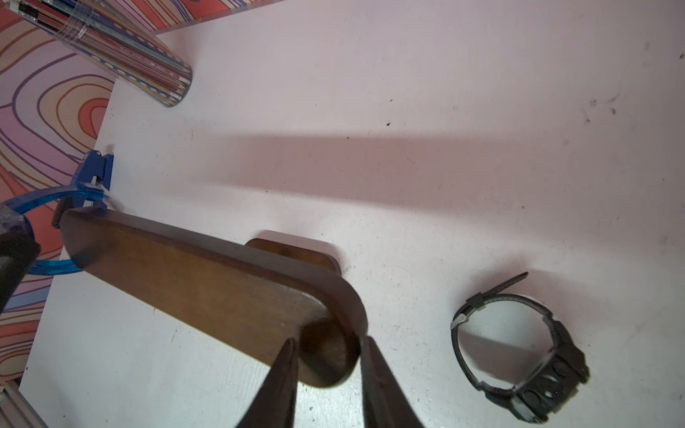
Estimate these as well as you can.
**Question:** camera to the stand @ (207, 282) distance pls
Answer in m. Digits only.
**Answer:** 0.118

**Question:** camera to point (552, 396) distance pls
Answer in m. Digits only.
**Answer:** 0.141

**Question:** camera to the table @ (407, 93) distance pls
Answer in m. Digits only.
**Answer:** 0.268

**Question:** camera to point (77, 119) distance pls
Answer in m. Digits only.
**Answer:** 0.529

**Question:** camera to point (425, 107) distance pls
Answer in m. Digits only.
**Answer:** 0.257

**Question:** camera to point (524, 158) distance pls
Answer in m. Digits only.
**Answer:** 0.214

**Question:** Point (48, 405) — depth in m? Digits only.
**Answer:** 0.413

